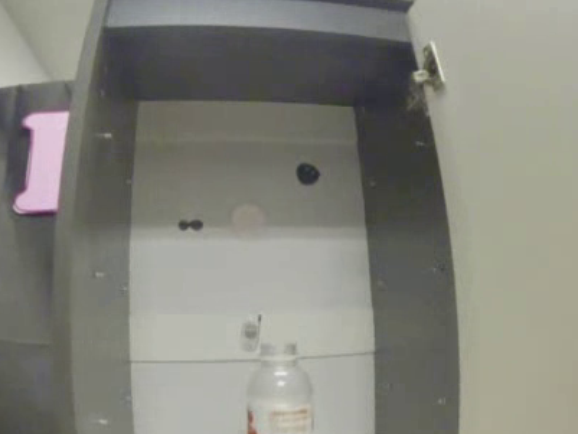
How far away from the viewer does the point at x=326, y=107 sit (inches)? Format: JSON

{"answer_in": 30.4}

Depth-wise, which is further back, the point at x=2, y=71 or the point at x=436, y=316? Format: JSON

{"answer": "point at x=2, y=71"}

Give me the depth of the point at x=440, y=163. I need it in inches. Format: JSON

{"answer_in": 18.3}

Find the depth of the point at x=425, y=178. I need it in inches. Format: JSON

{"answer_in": 20.0}

